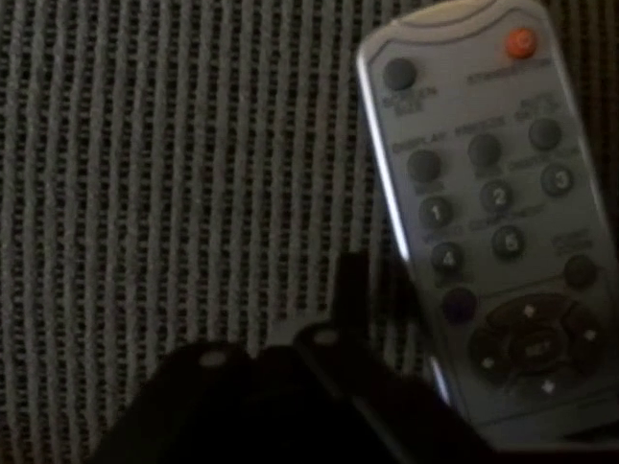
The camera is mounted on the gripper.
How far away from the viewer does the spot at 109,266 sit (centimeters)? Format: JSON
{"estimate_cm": 17.9}
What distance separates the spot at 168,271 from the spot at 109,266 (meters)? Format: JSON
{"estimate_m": 0.014}
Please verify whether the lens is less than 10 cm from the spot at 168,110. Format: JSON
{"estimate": false}
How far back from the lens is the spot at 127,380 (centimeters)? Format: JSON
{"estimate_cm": 18.3}
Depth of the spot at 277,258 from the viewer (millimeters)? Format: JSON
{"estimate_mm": 178}
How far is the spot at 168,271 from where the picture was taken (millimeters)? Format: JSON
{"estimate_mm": 180}
